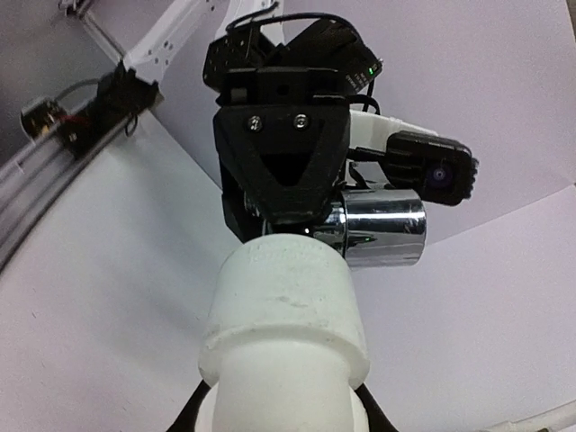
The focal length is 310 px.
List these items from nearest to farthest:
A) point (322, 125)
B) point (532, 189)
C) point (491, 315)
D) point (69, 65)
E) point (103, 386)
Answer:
point (322, 125) < point (103, 386) < point (69, 65) < point (491, 315) < point (532, 189)

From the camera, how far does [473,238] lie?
0.789 meters

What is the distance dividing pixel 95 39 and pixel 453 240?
1.091 metres

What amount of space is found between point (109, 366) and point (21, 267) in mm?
189

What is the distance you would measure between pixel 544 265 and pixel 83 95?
111.5cm

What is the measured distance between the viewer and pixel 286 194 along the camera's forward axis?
4.06 inches

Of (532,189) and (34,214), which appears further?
(532,189)

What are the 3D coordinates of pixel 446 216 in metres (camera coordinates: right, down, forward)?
(0.475, -0.001, 0.805)

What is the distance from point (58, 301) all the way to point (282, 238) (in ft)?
1.393

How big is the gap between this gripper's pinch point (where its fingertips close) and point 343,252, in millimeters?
44

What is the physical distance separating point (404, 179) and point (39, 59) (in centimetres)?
63.0

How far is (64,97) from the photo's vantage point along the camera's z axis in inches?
17.32

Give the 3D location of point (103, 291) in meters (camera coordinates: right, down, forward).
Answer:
(-0.272, 0.114, 0.414)

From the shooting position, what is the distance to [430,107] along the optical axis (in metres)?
0.605

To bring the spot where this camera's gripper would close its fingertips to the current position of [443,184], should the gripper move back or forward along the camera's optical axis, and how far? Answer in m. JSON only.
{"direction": "forward", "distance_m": 0.062}

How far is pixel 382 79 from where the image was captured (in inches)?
23.04

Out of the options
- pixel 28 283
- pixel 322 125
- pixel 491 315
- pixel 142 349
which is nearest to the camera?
pixel 322 125

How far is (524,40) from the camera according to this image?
0.449 m

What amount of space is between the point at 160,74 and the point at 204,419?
1.602 ft

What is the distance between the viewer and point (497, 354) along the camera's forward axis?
543 millimetres

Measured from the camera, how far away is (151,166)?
1.969 feet

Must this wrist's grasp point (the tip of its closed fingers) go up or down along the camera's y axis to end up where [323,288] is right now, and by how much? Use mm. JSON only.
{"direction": "up", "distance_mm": 36}

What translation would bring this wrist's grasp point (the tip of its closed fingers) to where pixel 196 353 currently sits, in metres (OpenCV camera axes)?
(-0.157, 0.199, 0.424)

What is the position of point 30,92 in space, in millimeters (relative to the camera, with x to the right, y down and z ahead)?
(-426, -211, 377)

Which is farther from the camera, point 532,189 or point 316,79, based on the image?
point 532,189

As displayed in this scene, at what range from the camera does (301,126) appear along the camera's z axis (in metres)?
0.137
